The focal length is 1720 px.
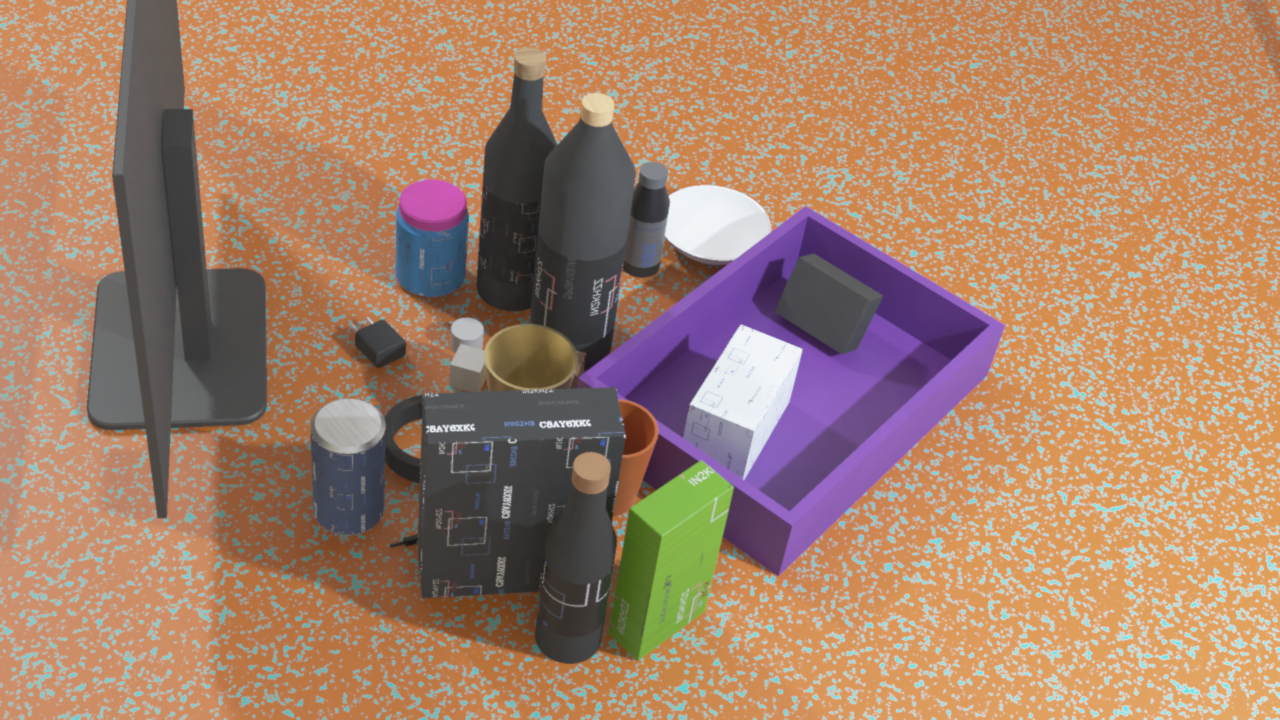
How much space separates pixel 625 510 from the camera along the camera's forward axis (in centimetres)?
165.1

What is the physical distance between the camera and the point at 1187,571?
168.2 cm

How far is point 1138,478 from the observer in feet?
5.78

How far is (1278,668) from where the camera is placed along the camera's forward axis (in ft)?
5.28

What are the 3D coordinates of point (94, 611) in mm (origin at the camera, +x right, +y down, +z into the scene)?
(-477, 220, 1507)

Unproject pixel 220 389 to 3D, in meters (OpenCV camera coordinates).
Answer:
(-0.412, 0.029, 1.694)

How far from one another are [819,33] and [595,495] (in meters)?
1.07

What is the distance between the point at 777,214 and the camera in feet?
6.55

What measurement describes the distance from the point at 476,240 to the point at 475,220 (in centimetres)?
3.4

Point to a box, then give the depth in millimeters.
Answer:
(669, 559), 1450 millimeters

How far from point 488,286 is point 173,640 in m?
0.52

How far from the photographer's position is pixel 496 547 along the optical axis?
1519mm

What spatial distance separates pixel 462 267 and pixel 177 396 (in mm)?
329

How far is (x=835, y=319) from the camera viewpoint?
5.957 ft

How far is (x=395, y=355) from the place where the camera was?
5.758 ft

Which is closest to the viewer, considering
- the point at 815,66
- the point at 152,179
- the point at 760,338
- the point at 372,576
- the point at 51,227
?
the point at 152,179

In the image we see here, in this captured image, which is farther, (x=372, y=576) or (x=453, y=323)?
(x=453, y=323)

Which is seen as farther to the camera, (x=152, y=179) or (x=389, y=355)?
(x=389, y=355)
